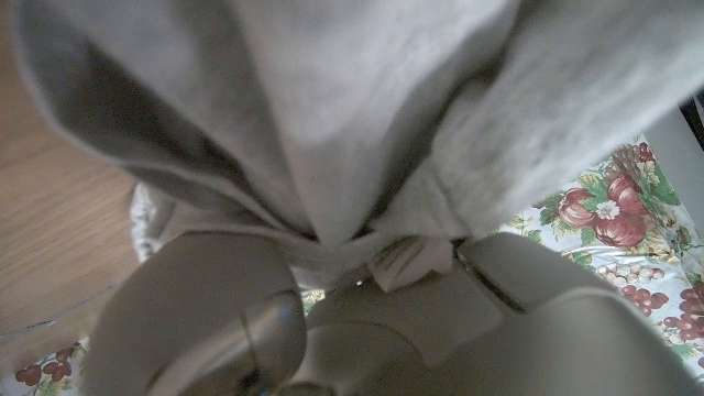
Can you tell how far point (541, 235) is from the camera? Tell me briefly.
About 56.7 cm from the camera.
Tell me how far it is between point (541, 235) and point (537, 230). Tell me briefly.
approx 1.5 cm
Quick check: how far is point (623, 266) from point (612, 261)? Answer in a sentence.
I get 2.0 cm.
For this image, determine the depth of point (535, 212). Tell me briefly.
Roughly 57.0 cm.
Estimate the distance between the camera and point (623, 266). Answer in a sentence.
It's 53.0 cm away.
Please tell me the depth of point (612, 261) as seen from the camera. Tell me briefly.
About 53.8 cm.
